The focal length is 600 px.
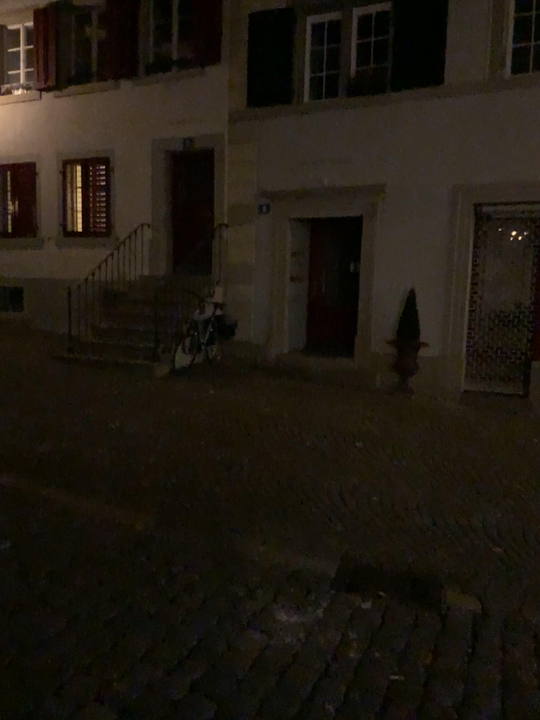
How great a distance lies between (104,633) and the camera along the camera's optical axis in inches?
94.8

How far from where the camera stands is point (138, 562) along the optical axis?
3.07m

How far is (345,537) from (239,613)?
1179 millimetres

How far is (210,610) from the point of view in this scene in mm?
2693

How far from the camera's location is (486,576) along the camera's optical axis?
336cm

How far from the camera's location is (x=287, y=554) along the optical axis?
3367 millimetres

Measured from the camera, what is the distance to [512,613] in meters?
2.98

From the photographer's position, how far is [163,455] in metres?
4.96

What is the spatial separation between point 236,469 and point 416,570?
1.82m

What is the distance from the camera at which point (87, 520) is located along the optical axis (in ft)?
11.7

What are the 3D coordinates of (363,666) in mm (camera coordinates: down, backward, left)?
(1255, -2389, -375)

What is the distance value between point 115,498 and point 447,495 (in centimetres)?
247

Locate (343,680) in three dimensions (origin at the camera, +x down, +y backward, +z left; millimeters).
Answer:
(1247, -2273, -282)

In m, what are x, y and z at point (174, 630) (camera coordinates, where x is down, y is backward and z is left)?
(1.15, -2.49, 0.39)

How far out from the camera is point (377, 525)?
3.93 metres
